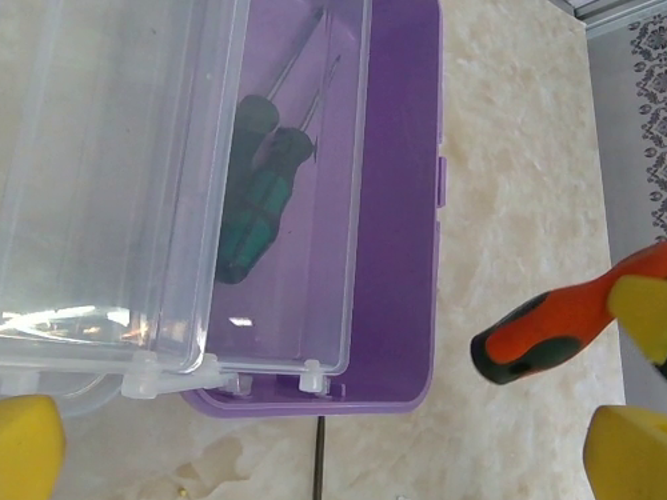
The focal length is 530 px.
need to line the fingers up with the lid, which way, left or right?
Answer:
left
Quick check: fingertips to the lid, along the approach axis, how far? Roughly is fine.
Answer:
0.18 m
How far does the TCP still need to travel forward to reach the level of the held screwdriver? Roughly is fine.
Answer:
0.12 m
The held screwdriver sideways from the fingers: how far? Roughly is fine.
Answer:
0.11 m to the right
